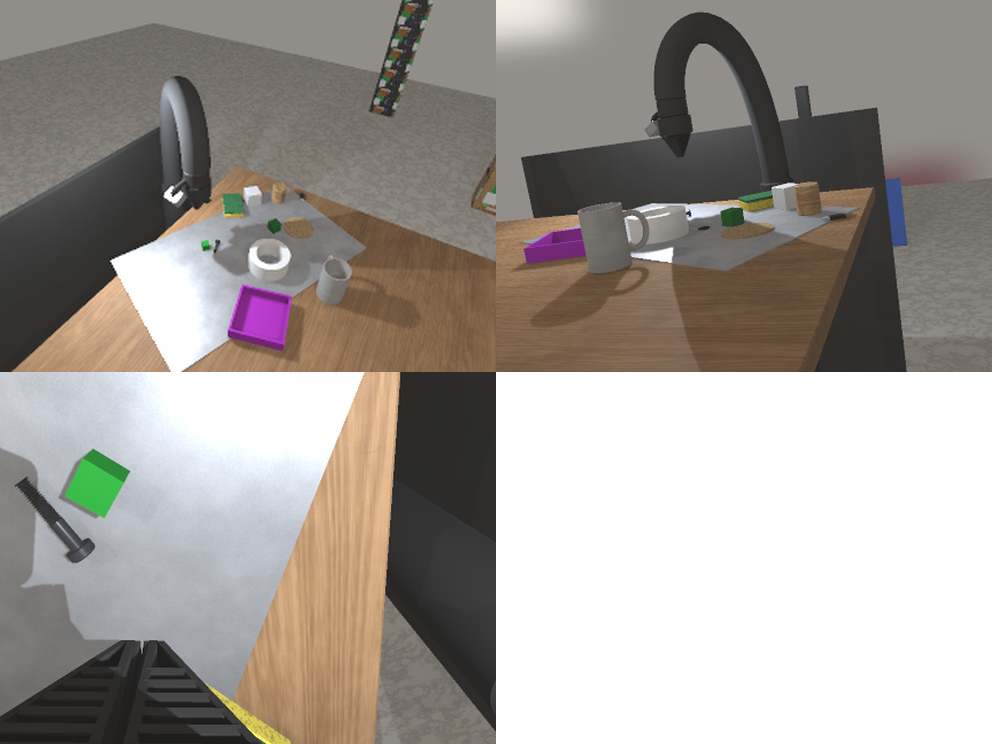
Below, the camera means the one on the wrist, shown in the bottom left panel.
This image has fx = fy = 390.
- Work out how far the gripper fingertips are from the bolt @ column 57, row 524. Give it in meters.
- Close to 0.133 m.
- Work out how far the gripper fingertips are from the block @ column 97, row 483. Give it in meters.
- Close to 0.115 m.
